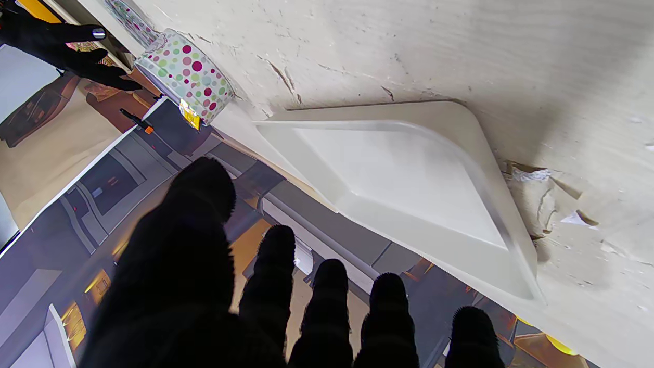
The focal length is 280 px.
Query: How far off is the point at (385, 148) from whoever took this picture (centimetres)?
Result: 27.4
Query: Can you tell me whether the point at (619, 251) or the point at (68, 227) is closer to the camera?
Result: point at (619, 251)
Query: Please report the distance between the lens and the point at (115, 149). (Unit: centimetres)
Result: 100.2
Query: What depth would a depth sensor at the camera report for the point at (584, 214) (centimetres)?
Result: 18.1
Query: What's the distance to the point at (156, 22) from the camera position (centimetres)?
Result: 42.0
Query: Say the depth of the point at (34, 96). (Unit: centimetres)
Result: 246.3
